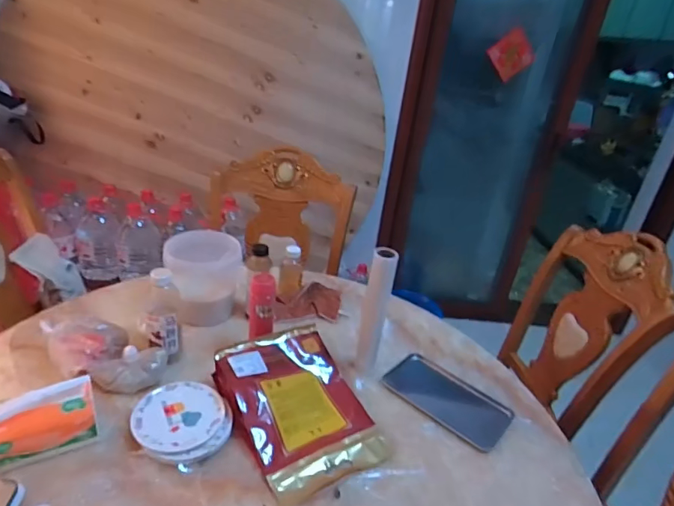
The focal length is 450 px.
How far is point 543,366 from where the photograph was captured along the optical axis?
1404 millimetres

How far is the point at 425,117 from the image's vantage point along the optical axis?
6.627ft

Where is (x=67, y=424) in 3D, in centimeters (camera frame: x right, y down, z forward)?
(-44.4, 28.2, 74.8)

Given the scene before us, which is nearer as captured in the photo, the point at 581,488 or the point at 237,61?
the point at 581,488

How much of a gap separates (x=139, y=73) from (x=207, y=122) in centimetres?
31.8

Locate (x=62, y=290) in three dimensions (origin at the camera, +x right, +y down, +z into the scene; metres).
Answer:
(-0.868, 0.120, 1.437)

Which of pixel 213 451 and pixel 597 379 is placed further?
pixel 597 379

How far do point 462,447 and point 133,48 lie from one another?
1849mm

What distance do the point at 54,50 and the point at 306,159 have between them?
1.163 meters

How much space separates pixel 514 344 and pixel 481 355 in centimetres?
50.5

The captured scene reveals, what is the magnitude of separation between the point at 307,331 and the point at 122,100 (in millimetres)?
1482

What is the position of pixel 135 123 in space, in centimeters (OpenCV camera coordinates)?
(-87.7, -56.7, 198.1)

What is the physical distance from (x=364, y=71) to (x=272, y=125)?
0.455m

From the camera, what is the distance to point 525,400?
101.2 cm

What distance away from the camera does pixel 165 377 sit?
0.944 m

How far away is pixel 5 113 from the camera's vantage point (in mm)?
1809

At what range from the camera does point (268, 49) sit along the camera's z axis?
1.857m

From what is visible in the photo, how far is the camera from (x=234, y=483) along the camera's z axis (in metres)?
0.750

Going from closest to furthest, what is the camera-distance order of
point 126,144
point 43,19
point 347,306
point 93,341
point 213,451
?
point 213,451 < point 93,341 < point 347,306 < point 43,19 < point 126,144

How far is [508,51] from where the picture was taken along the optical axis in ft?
6.076

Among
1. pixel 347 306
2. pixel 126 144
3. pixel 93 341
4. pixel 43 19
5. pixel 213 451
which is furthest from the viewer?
pixel 126 144

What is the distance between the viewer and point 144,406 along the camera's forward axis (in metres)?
0.839

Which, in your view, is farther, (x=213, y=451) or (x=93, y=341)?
(x=93, y=341)
